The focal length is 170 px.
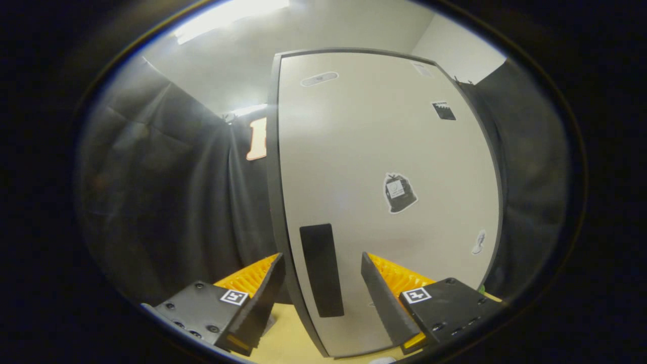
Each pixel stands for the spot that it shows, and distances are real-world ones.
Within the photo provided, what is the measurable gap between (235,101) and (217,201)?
0.919 m

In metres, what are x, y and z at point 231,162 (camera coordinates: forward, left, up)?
(0.767, 0.514, 0.162)

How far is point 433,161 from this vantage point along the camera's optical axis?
183 mm

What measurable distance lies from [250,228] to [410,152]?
2.384 feet

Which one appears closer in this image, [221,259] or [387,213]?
[387,213]

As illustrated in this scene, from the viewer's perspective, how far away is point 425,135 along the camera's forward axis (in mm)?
189

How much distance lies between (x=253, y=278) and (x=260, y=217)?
65.9 centimetres

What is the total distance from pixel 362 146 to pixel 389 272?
0.162 meters

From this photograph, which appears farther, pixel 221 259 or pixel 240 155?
pixel 240 155

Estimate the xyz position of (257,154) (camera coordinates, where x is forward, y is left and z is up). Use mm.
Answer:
(765, 353, 194)

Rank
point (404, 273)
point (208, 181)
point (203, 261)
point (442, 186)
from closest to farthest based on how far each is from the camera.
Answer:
1. point (404, 273)
2. point (442, 186)
3. point (203, 261)
4. point (208, 181)

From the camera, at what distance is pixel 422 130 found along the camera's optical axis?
0.623 feet

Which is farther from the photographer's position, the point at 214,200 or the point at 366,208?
the point at 214,200

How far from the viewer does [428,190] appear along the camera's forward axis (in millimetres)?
180

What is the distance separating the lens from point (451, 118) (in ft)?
0.613

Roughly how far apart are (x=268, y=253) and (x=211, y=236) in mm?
275

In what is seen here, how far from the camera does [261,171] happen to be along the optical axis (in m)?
0.746

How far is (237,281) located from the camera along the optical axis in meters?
0.084

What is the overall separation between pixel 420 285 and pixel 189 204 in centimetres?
76.1

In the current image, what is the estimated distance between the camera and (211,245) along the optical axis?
548 millimetres

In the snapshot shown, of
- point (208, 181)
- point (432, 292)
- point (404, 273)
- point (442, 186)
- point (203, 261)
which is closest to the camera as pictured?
point (432, 292)

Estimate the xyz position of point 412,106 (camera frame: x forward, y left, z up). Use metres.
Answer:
(0.196, -0.127, 0.141)

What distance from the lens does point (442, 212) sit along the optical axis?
0.174 meters
